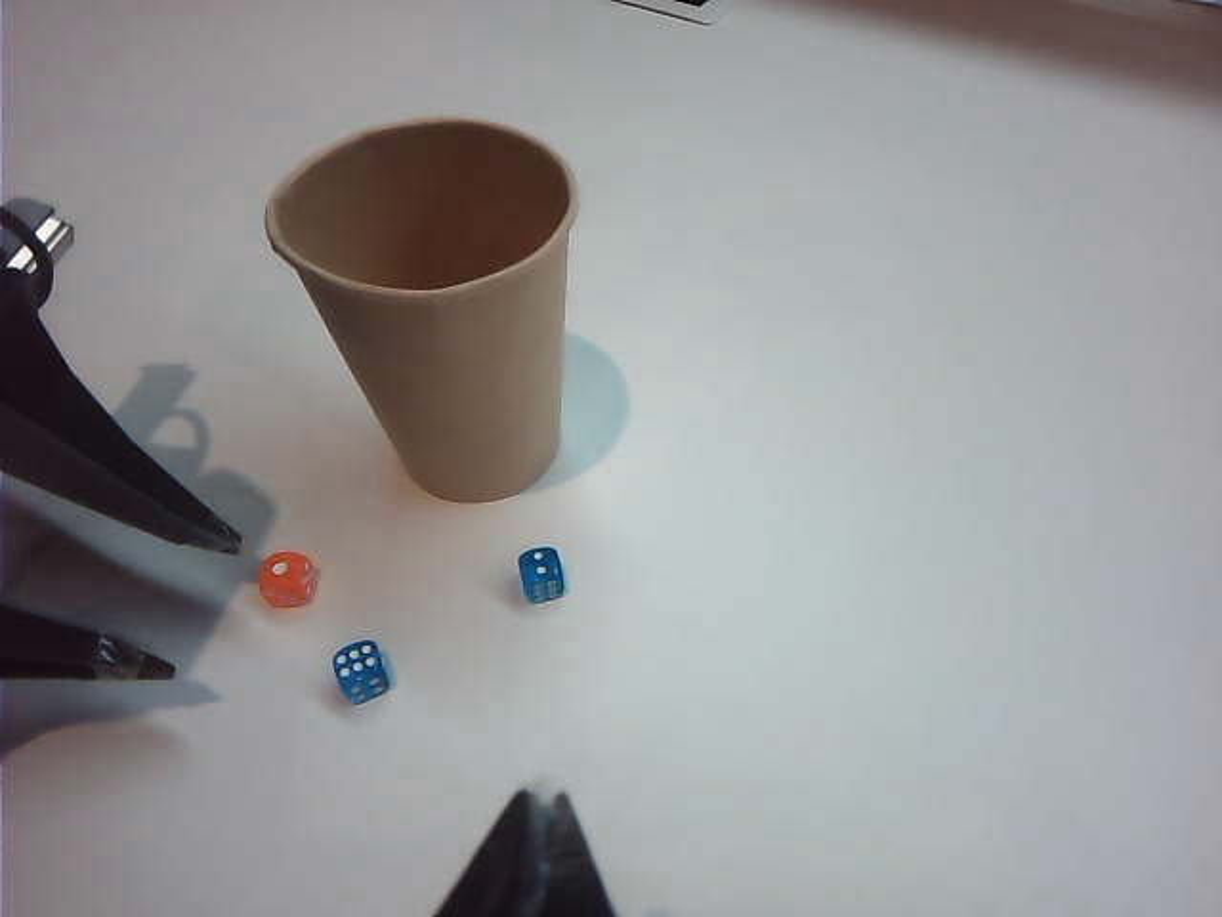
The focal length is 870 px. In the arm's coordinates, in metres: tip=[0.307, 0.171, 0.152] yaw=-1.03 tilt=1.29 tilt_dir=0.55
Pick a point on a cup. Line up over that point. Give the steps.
Cup: at (422, 230)
Where the gripper would land: below the image
Error right in the image: about -0.056 m
Error up in the image: about 0.186 m
Image right, in the arm's axes = (cos(yaw), sin(yaw)) = (cos(-1.03), sin(-1.03)) = (0.515, -0.857)
Image up, in the arm's axes = (-sin(yaw), cos(yaw)) = (0.857, 0.515)
Move = error right * image right + error up * image up = -0.056 * (0.515, -0.857) + 0.186 * (0.857, 0.515) = (0.131, 0.144) m
Target = tip + move = (0.307, 0.171) + (0.131, 0.144) = (0.438, 0.315) m
Distance to move = sqrt(0.131^2 + 0.144^2) = 0.195 m
Lined up before the move (within 0.02 m)? 0.195 >= 0.02, so no
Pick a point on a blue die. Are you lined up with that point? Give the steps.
Blue die: at (541, 568)
Where the gripper would land: below the image
Error right in the image: about -0.018 m
Error up in the image: about 0.104 m
Image right, in the arm's axes = (cos(yaw), sin(yaw)) = (cos(-1.03), sin(-1.03)) = (0.515, -0.857)
Image up, in the arm's axes = (-sin(yaw), cos(yaw)) = (0.857, 0.515)
Move = error right * image right + error up * image up = -0.018 * (0.515, -0.857) + 0.104 * (0.857, 0.515) = (0.080, 0.069) m
Target = tip + move = (0.307, 0.171) + (0.080, 0.069) = (0.387, 0.240) m
Distance to move = sqrt(0.080^2 + 0.069^2) = 0.106 m
Lined up (within 0.02 m)? 0.106 >= 0.02, so no
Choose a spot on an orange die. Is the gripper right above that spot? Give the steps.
Orange die: at (287, 574)
Where the gripper would land: below the image
Error right in the image: about -0.090 m
Error up in the image: about 0.102 m
Image right, in the arm's axes = (cos(yaw), sin(yaw)) = (cos(-1.03), sin(-1.03)) = (0.515, -0.857)
Image up, in the arm's axes = (-sin(yaw), cos(yaw)) = (0.857, 0.515)
Move = error right * image right + error up * image up = -0.090 * (0.515, -0.857) + 0.102 * (0.857, 0.515) = (0.041, 0.130) m
Target = tip + move = (0.307, 0.171) + (0.041, 0.130) = (0.348, 0.301) m
Distance to move = sqrt(0.041^2 + 0.130^2) = 0.136 m
Lined up (within 0.02 m)? 0.136 >= 0.02, so no
